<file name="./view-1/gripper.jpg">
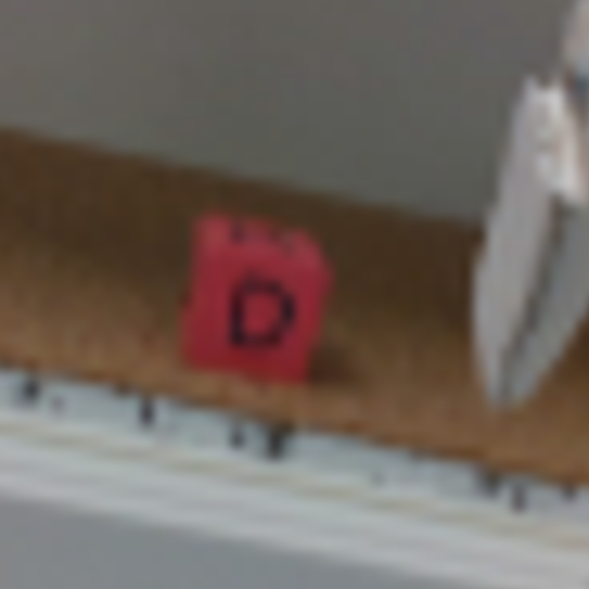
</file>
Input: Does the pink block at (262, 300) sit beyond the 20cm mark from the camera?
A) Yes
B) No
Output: A) Yes
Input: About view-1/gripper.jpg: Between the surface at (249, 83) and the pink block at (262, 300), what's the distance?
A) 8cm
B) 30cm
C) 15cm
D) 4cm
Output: B) 30cm
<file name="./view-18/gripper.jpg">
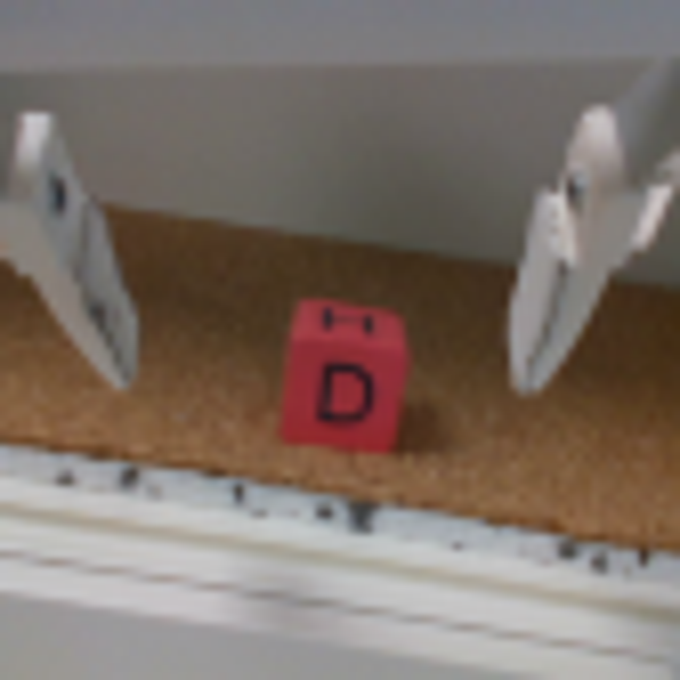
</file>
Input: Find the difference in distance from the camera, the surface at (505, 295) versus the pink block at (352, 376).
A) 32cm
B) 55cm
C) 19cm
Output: C) 19cm
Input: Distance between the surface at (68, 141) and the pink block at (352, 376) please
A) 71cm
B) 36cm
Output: B) 36cm
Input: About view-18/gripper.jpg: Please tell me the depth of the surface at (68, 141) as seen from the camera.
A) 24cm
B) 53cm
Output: B) 53cm
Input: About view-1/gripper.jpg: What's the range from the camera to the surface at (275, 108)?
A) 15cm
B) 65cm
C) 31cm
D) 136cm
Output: B) 65cm
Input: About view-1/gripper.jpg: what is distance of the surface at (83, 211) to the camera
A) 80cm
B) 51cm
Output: B) 51cm
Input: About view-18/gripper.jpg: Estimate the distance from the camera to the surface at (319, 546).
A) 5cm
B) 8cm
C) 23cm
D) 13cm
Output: C) 23cm
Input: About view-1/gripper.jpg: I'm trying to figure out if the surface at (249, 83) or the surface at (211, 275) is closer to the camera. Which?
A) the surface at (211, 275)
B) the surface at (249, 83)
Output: A) the surface at (211, 275)
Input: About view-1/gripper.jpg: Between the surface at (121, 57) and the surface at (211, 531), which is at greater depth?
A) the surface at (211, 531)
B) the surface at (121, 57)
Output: B) the surface at (121, 57)
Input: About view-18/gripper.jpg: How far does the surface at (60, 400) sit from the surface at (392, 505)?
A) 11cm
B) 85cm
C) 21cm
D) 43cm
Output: A) 11cm
